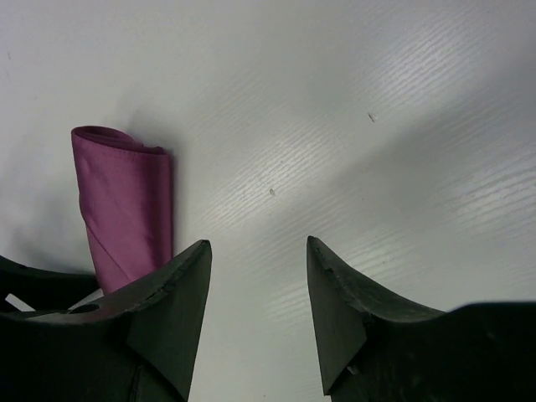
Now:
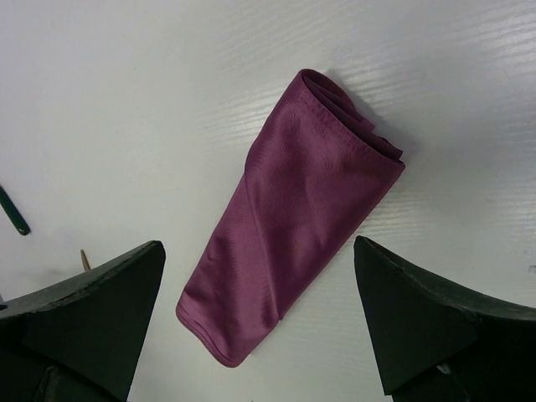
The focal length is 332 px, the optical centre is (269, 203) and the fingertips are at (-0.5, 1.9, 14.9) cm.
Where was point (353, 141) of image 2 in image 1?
[131, 156]
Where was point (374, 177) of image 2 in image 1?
[152, 171]
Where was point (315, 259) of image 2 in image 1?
[153, 252]
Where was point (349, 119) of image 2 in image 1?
[123, 145]
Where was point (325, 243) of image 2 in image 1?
[151, 234]
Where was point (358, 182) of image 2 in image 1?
[145, 179]
